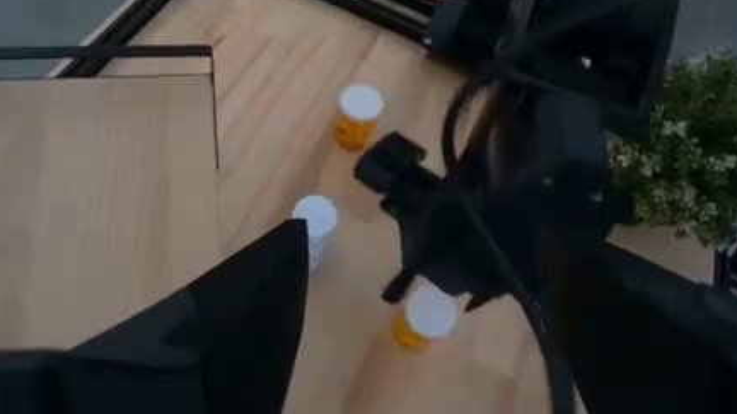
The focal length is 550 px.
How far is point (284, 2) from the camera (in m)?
0.715
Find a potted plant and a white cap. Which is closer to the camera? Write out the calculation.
Potted plant: at (708, 179), depth ~ 48.8 cm
White cap: at (360, 99), depth ~ 57.1 cm
Depths: 48.8 < 57.1
Closer to the camera: potted plant
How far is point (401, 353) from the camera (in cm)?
50.9
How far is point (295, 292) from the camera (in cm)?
9.6
